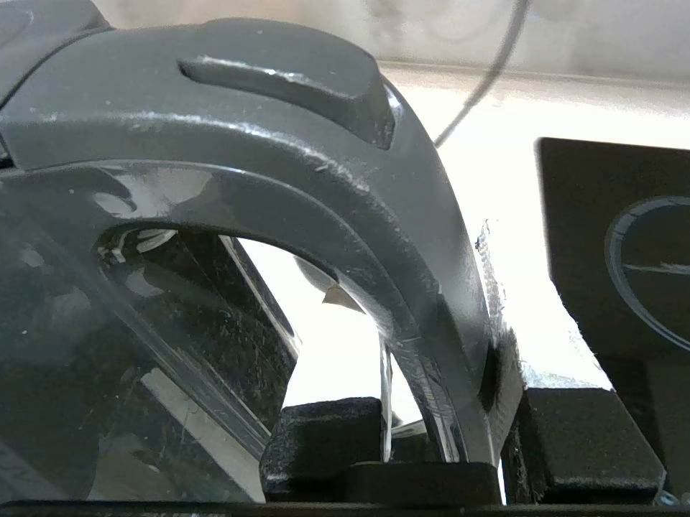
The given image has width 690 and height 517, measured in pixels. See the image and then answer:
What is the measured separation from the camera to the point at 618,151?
513mm

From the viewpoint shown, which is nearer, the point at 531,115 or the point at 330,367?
the point at 330,367

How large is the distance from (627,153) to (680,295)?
0.624 ft

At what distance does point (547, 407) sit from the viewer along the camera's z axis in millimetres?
69

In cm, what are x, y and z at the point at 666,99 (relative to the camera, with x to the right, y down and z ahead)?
(38.7, -19.2, 52.8)

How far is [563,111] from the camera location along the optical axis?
0.551m

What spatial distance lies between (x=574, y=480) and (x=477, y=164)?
494mm

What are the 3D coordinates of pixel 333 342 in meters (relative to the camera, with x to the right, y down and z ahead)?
(-0.002, 0.016, 0.090)

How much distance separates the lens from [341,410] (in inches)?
3.02

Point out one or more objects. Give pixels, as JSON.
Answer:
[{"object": "electric kettle", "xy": [38, 322]}]

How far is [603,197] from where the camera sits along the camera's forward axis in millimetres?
476

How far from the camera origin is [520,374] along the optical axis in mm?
77

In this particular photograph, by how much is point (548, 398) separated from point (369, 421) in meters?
0.029

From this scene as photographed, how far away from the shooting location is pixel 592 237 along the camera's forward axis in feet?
1.468

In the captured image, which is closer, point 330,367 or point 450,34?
point 330,367

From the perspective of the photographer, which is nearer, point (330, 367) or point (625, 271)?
point (330, 367)

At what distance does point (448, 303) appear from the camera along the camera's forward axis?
79 millimetres
